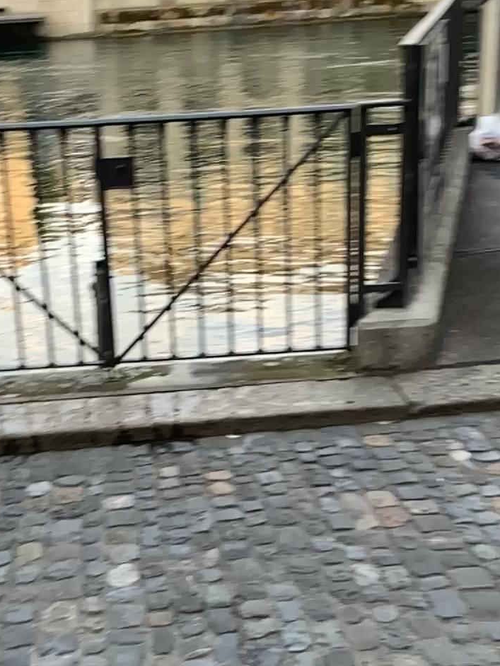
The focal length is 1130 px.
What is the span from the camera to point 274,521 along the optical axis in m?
3.38

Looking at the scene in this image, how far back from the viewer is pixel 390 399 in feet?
14.0

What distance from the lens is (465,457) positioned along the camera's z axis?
12.3 feet

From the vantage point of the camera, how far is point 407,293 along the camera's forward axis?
471cm

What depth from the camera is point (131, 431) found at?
411 centimetres

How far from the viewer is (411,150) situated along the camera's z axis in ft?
15.1

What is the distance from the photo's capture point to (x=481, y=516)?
10.9ft

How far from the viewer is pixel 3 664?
2650mm

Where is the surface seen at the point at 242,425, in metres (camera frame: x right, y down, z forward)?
(-0.03, 0.34, 4.15)

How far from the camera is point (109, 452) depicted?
157 inches
